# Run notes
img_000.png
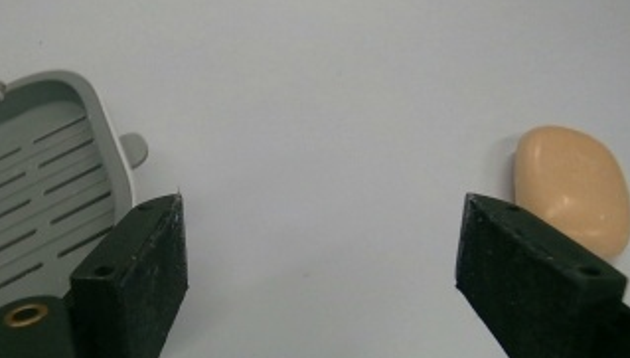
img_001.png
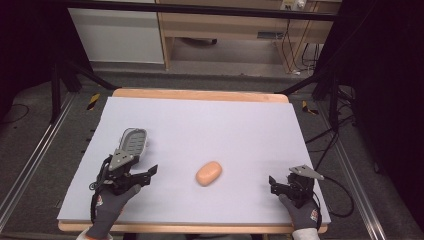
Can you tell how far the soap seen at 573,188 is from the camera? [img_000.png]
The camera depth at the soap seen at 573,188 is 9.1 inches.
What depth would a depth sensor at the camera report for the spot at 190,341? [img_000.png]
Relative to the camera, the spot at 190,341 sits at a depth of 6.7 inches.
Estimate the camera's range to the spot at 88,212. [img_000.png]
Seen from the camera, the spot at 88,212 lies at a depth of 6.3 inches.
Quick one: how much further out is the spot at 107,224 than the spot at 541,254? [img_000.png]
The distance from the camera to the spot at 107,224 exceeds that to the spot at 541,254 by 3.1 inches.
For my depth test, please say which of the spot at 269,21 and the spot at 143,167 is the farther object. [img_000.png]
Of the spot at 269,21 and the spot at 143,167, the camera is farther from the spot at 269,21.
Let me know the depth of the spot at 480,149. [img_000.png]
The image puts the spot at 480,149 at a depth of 11.0 inches.
